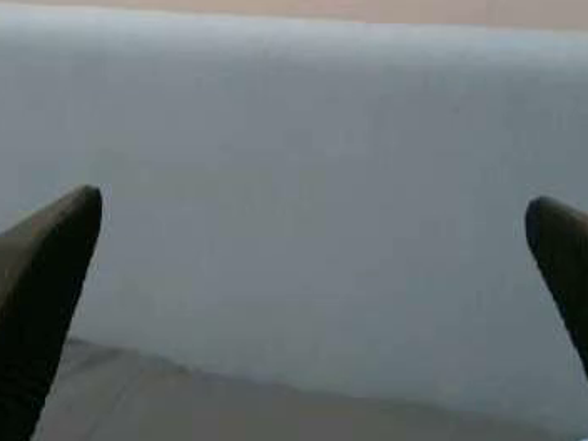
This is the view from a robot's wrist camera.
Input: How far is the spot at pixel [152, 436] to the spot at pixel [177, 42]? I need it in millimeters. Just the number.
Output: 377
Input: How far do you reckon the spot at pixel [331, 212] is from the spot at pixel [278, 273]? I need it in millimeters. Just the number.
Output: 94
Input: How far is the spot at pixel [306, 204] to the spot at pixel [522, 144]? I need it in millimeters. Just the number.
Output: 268
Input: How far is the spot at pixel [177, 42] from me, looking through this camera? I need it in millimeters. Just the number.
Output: 713
